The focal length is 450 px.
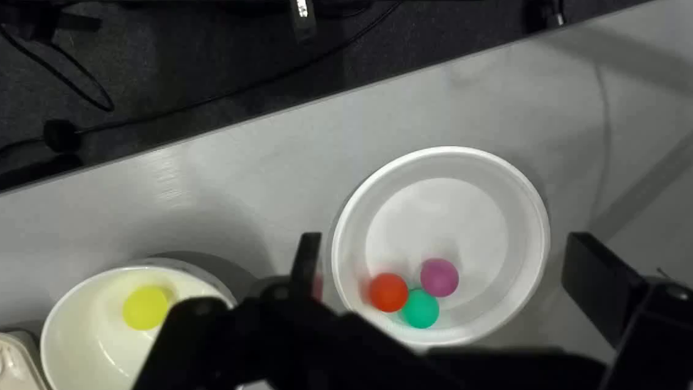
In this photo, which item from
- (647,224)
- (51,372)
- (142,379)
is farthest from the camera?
(647,224)

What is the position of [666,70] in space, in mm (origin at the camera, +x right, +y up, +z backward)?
(323, 126, -446)

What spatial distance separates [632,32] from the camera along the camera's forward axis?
43.2 cm

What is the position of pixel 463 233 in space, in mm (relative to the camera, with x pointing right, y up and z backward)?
(124, -41, -472)

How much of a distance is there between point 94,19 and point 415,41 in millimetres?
830

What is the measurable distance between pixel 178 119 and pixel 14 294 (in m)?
0.839

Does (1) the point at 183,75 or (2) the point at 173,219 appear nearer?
(2) the point at 173,219

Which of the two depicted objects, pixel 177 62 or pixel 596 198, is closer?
pixel 596 198

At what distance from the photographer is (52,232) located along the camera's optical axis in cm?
43.7

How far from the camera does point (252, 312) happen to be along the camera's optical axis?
115 millimetres

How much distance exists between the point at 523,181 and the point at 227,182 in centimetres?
28.7

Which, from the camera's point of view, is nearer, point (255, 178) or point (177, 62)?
point (255, 178)

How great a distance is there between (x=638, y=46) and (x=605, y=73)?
39mm

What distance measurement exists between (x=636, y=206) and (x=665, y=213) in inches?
1.50

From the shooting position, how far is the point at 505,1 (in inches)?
48.18

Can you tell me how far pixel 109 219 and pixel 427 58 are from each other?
1.007 metres

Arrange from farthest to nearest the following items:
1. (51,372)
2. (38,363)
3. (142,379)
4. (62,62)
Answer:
(62,62) → (38,363) → (51,372) → (142,379)

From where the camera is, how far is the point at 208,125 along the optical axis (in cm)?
123.6

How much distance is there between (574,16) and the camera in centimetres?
124.6

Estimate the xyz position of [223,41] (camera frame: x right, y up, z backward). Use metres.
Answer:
(-0.324, 0.405, -1.185)

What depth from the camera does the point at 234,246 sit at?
18.09 inches

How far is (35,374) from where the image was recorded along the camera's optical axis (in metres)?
0.431

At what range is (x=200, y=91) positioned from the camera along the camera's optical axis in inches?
47.66
